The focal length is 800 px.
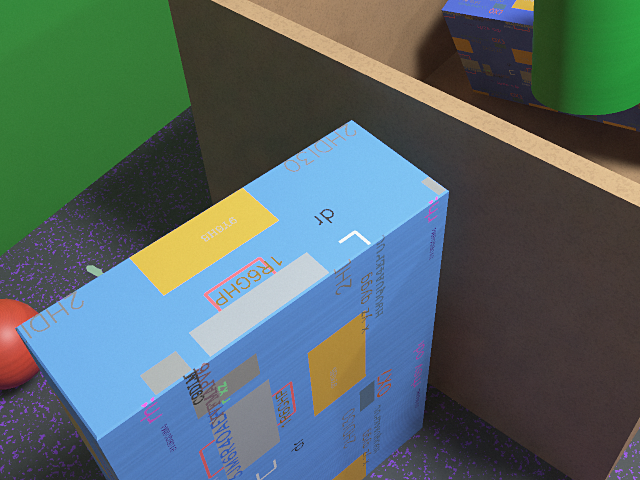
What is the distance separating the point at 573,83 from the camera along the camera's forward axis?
1.555ft

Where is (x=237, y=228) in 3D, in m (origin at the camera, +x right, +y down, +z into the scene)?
(-0.033, -0.005, 0.317)

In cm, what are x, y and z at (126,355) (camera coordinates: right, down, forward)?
(-6.8, 4.1, 28.1)

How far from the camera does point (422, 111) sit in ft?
1.145

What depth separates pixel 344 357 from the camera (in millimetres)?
352

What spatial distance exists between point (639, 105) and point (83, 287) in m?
0.423

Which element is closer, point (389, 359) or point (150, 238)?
point (389, 359)

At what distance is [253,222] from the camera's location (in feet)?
1.045

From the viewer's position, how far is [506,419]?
46.9 cm

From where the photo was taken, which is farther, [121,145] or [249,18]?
[121,145]

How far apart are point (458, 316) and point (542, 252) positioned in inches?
3.53

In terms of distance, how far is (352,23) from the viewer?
1.838ft

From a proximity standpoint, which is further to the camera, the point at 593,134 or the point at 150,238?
the point at 593,134

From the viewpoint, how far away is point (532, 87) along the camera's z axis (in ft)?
1.671

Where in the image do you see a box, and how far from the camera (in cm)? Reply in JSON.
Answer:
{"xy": [261, 327], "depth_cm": 28.9}

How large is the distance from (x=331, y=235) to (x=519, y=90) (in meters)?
0.374

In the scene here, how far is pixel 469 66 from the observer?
645 millimetres

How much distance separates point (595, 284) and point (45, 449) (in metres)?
0.338
